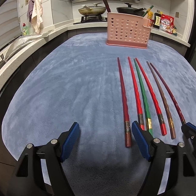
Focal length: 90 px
**Question:** What's the length of the vector from the pink perforated utensil holder at <127, 31> to the stove at <91, 18>? Use a full sentence.
**Answer:** A straight line from the pink perforated utensil holder at <127, 31> to the stove at <91, 18> would be 80.5 cm long.

**Question:** What's the length of the vector from the spot at <166, 129> to the spot at <76, 99>? Use a full sentence.
**Answer:** A straight line from the spot at <166, 129> to the spot at <76, 99> would be 17.3 cm long.

**Question:** What's the length of the vector from the spot at <28, 129> to the spot at <163, 157>? Use a full sentence.
**Answer:** A straight line from the spot at <28, 129> to the spot at <163, 157> would be 20.5 cm long.

**Question:** What's the length of the vector from the spot at <179, 91> to the spot at <106, 62>? Use a full sentence.
**Answer:** A straight line from the spot at <179, 91> to the spot at <106, 62> would be 22.0 cm long.

